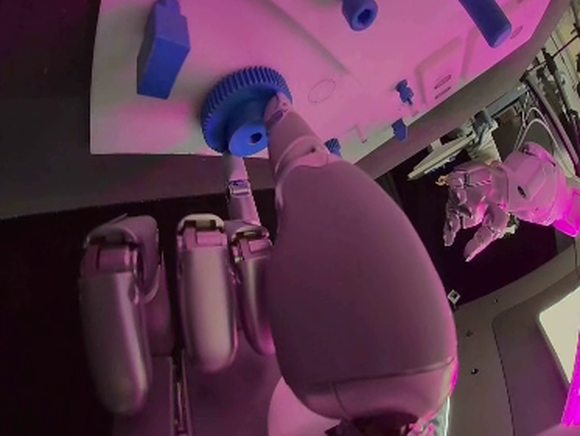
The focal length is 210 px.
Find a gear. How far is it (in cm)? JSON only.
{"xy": [243, 109], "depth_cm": 11.1}
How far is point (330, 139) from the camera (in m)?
0.24
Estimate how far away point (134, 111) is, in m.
0.09
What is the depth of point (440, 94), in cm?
22.8
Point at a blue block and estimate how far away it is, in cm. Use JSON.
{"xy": [162, 44], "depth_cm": 5.1}
